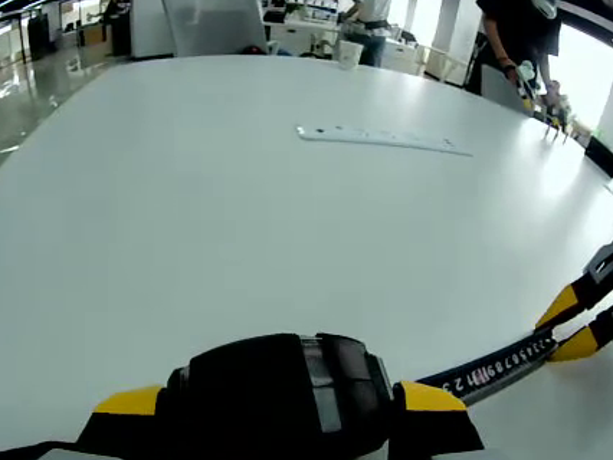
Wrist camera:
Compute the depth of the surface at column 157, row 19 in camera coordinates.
Approx. 307.3 centimeters.
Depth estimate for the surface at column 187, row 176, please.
Approx. 29.9 centimeters.
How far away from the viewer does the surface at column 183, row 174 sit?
Approx. 30.0 centimeters.
